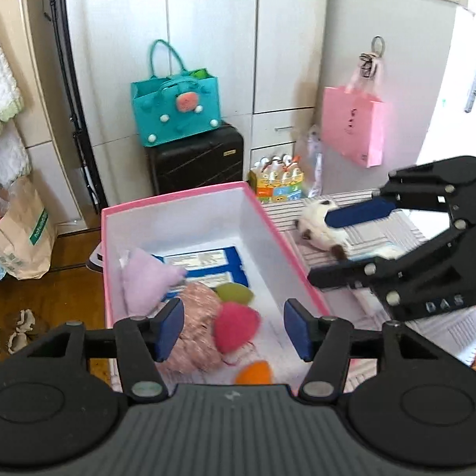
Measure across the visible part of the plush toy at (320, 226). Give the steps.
Physical span ≈ 8.0 cm
Opposite edges: (311, 203), (330, 252)
Apparent span = √((330 − 311)² + (252 − 203)²) = 53 px
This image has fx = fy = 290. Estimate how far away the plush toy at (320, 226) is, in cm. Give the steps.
Depth = focal length × physical span / apparent span = 290 × 8.0 / 53 = 43.8 cm
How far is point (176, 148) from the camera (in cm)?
91.8
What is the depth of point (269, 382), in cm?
28.2
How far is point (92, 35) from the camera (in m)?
0.696
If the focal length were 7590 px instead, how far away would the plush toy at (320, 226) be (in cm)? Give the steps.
Depth = focal length × physical span / apparent span = 7590 × 8.0 / 53 = 1145.7 cm
